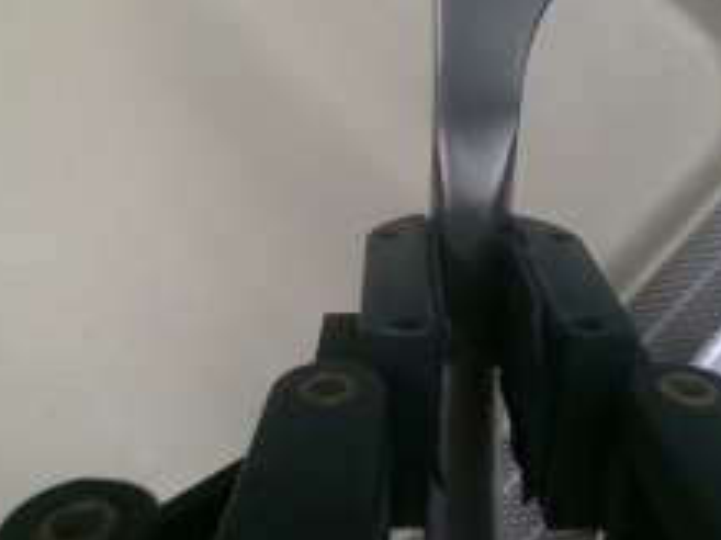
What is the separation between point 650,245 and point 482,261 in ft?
0.34

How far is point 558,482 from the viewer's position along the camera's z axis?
0.07 metres

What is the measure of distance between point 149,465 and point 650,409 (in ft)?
0.47

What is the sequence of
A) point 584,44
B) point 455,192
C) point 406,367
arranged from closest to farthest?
1. point 406,367
2. point 455,192
3. point 584,44

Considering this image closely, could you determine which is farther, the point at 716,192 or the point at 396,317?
the point at 716,192

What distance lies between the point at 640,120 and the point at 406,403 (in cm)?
14.2

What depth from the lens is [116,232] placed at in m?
0.19

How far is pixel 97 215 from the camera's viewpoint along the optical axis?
0.19 meters

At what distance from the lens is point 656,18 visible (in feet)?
0.62

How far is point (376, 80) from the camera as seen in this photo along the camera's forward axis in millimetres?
190

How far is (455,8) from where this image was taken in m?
0.10

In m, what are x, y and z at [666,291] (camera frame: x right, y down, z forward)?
(0.079, 0.006, 0.180)

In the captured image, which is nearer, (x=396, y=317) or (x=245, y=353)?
(x=396, y=317)

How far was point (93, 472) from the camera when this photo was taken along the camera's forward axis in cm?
17.9

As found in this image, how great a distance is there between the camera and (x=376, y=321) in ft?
0.23

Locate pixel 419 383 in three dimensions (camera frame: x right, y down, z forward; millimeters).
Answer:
(6, 11, 71)

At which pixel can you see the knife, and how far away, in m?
[488, 60], 0.097 m

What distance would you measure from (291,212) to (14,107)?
0.08 m
